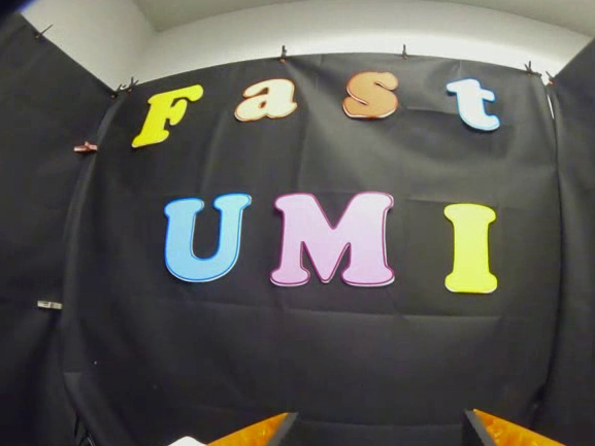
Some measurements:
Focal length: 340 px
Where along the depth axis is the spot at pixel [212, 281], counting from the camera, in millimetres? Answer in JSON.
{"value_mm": 1025}

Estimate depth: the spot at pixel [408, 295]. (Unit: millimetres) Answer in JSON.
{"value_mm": 868}

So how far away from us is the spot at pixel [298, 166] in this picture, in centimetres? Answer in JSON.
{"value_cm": 113}

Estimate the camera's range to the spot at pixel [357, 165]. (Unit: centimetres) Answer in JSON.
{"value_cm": 109}

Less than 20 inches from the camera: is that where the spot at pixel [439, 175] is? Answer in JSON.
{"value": false}

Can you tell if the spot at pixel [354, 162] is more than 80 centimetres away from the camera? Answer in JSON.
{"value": true}

